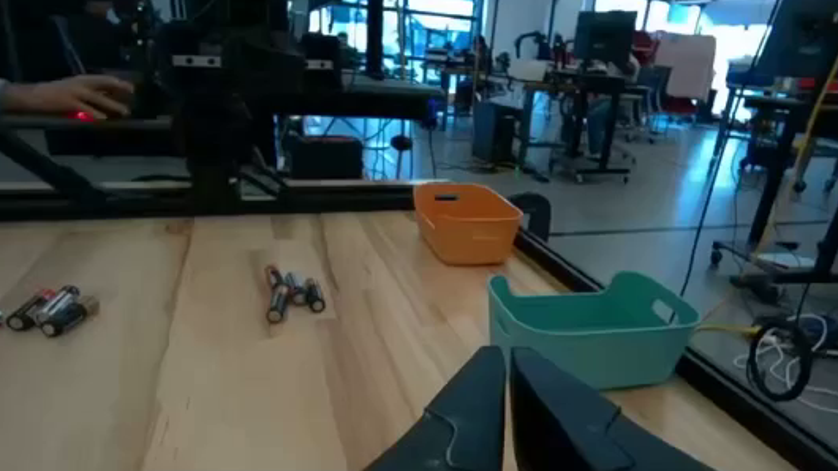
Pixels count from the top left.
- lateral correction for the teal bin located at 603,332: right
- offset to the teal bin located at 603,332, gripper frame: right: 8.7 cm / down: 9.1 cm / forward: 20.2 cm
